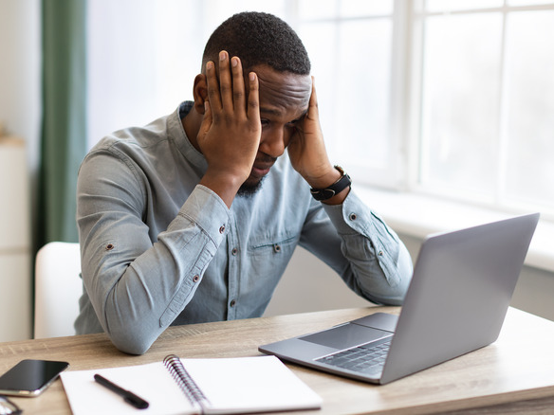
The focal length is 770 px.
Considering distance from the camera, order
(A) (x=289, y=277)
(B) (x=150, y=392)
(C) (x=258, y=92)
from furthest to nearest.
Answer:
(A) (x=289, y=277), (C) (x=258, y=92), (B) (x=150, y=392)

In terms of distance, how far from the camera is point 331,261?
70.4 inches

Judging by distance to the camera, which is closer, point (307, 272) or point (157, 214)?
point (157, 214)

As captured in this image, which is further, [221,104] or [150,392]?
[221,104]

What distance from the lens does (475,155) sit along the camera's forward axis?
2.48 m

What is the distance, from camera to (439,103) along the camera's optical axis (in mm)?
2603

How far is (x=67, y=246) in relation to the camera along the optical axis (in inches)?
70.1

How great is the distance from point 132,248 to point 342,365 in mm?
431

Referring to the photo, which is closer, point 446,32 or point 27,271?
point 446,32

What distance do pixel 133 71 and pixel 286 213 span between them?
154 cm

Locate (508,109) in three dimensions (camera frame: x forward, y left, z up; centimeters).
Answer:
(233, -70, 29)

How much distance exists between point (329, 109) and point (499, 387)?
6.54 feet

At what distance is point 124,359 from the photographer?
124cm

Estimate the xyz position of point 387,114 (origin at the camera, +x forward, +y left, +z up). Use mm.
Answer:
(2783, -397, 336)

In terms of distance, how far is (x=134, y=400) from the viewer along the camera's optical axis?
3.40 ft

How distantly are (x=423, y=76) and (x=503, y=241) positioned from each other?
58.5 inches

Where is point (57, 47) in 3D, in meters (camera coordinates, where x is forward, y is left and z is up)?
(2.94, 0.84, 0.62)

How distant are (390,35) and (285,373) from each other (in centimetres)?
182

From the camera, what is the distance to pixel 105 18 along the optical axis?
2991 millimetres

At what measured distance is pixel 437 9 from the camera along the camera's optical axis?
8.43 ft

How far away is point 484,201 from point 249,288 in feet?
3.40

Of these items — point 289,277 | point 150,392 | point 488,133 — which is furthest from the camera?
point 289,277

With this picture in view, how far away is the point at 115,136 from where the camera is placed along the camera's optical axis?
159 centimetres
